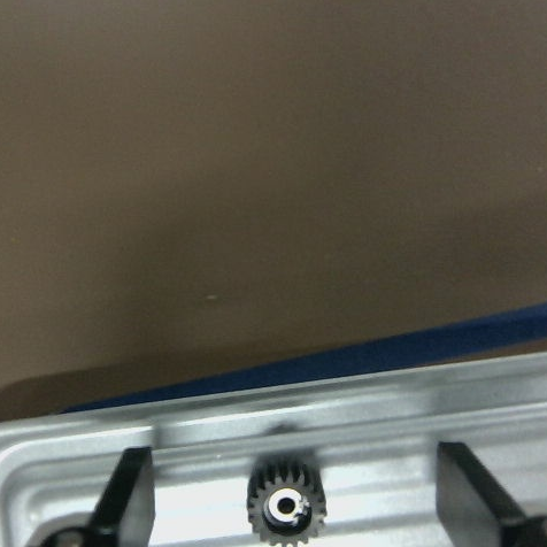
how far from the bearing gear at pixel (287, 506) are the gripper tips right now 1.2 cm
